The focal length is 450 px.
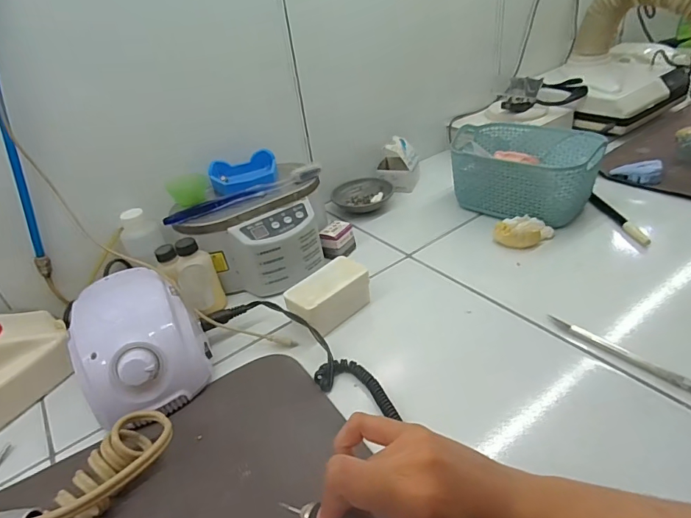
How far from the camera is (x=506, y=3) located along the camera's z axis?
0.74 meters

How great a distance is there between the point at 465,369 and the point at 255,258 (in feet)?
1.58

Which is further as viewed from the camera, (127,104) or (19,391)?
(127,104)

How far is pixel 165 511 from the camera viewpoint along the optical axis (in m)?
0.31

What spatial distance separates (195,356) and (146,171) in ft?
1.51

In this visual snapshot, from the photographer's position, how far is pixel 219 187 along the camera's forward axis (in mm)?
523

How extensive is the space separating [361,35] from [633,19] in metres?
0.59

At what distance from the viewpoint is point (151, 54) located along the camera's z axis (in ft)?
2.39

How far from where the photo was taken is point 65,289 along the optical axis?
1.617ft

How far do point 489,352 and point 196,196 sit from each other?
0.55 meters

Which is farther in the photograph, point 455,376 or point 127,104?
point 455,376

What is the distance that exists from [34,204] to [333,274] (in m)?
0.31

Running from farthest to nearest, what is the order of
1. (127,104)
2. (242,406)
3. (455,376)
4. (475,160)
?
(455,376) > (127,104) > (475,160) > (242,406)

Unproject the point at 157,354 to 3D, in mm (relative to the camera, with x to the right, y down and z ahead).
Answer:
(-157, 79, 369)

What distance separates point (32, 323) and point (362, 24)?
623 millimetres

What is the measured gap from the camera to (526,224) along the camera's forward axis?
529mm

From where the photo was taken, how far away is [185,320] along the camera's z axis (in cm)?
40.1

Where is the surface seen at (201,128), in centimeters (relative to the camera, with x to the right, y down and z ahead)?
(-25.0, -22.5, 78.1)

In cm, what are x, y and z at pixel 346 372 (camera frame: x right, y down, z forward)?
(0.1, 10.2, 39.9)

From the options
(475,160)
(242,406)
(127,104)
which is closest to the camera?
(242,406)

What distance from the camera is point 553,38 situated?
0.82 m

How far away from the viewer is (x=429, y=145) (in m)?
0.76

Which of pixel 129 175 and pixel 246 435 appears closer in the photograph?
pixel 246 435
